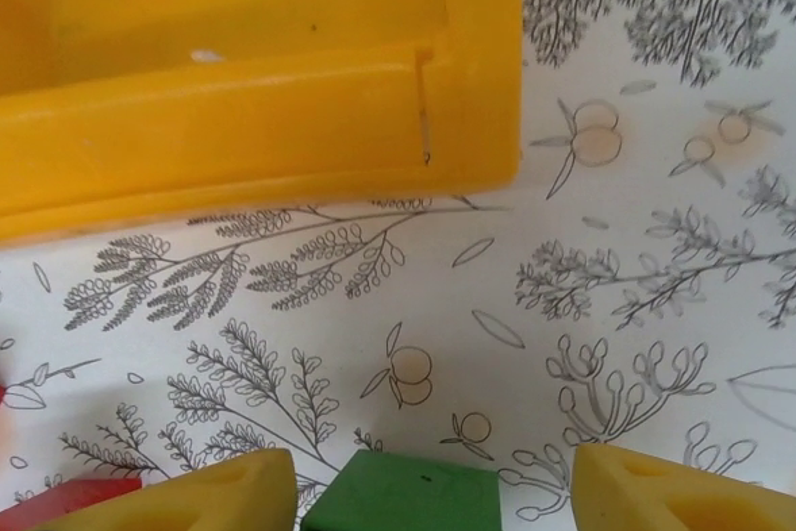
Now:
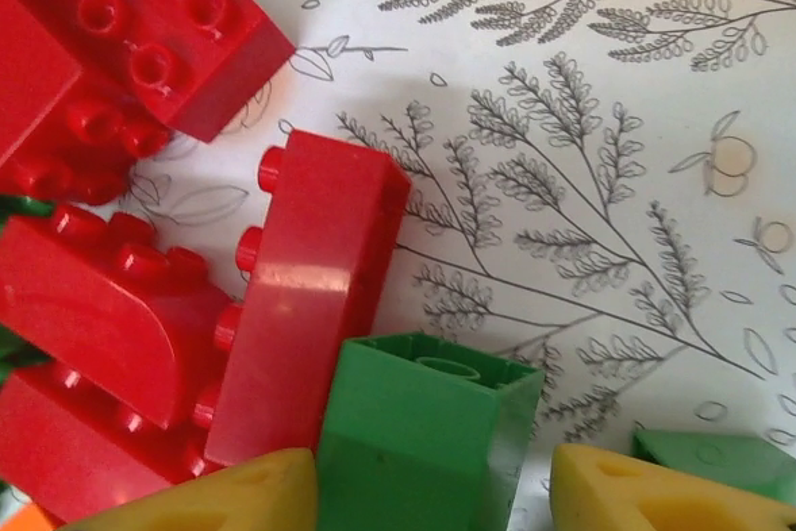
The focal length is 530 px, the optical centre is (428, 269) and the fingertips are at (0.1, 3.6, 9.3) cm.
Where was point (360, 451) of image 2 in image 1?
out of view
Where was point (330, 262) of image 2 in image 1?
out of view
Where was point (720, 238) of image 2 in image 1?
[427, 444]
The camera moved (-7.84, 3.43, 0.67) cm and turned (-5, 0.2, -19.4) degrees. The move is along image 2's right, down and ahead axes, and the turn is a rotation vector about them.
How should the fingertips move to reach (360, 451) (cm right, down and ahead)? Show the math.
Match in image 1: out of view, so can't triangulate
Depth ≈ 9.0 cm
Right of the camera = (x - centre x) * depth / focal length = (360 - 428) * 9.0 / 530 = -1.2 cm
Down from the camera = (y - centre y) * depth / focal length = (451 - 269) * 9.0 / 530 = 3.1 cm
Offset = (right, down, depth) - fingertips = (-1.2, 3.1, 9.0) - (0.1, 3.6, 9.3) = (-1.3, -0.5, -0.3) cm
Would the fingertips close on that exact spot? yes
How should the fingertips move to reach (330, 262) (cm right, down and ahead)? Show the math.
Match in image 1: out of view, so can't triangulate
Depth ≈ 9.5 cm
Right of the camera = (x - centre x) * depth / focal length = (330 - 428) * 9.5 / 530 = -1.8 cm
Down from the camera = (y - centre y) * depth / focal length = (262 - 269) * 9.5 / 530 = -0.1 cm
Offset = (right, down, depth) - fingertips = (-1.8, -0.1, 9.5) - (0.1, 3.6, 9.3) = (-1.9, -3.7, 0.2) cm
Would the fingertips close on that exact spot? no
